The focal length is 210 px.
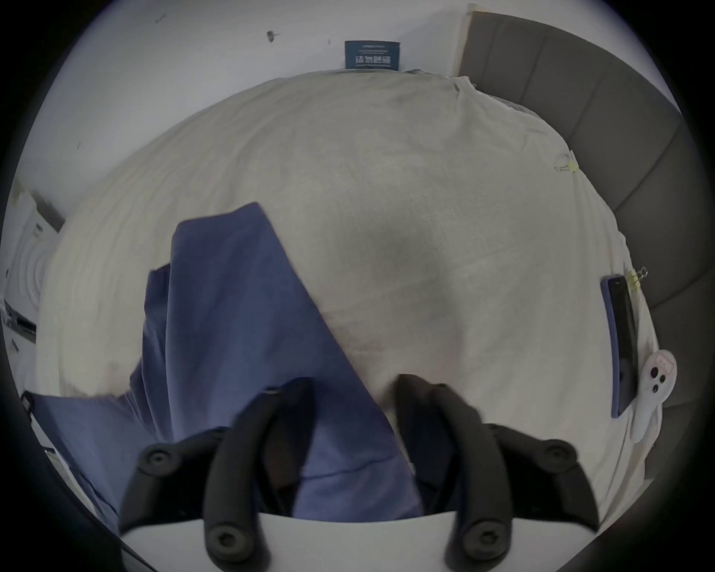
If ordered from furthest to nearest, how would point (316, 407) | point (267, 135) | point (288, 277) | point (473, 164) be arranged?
point (267, 135) > point (473, 164) > point (288, 277) > point (316, 407)

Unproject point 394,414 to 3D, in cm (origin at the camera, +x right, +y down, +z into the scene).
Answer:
(2.1, 7.2, 10.5)

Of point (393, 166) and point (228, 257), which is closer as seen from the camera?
point (228, 257)

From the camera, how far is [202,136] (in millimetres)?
255

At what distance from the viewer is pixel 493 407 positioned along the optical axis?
10.1 centimetres

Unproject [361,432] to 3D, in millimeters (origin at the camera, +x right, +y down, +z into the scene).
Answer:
(2, 79, 98)

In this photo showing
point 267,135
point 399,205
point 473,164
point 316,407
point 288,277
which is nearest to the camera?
point 316,407

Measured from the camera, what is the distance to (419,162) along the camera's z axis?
176mm

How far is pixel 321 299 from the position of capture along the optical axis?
0.428 feet

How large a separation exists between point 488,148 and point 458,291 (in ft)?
0.68

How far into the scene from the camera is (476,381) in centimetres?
10.8

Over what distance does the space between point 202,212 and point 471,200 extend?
254 millimetres

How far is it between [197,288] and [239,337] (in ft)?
0.17

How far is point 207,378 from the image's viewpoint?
111 mm

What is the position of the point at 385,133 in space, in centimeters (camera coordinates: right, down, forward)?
(3.1, -17.6, 20.1)

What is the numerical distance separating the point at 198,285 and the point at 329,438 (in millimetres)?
137

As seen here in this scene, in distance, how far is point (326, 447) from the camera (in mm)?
96

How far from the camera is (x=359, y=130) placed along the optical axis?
205 millimetres

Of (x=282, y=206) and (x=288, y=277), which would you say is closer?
(x=288, y=277)

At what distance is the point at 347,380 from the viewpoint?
4.36 inches

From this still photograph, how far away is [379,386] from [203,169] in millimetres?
310

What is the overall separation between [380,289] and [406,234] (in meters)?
0.05

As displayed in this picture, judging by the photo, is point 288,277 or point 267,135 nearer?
point 288,277
